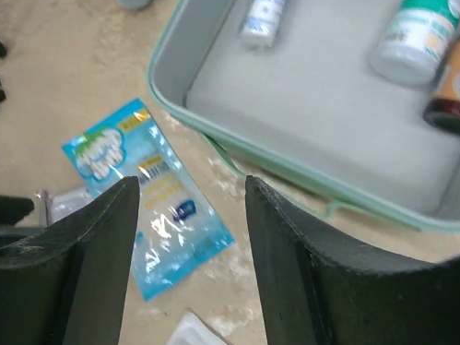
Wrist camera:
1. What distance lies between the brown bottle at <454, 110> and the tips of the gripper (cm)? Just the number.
20.7
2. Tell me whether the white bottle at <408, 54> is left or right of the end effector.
right
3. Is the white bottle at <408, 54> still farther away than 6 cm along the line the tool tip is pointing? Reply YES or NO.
YES.
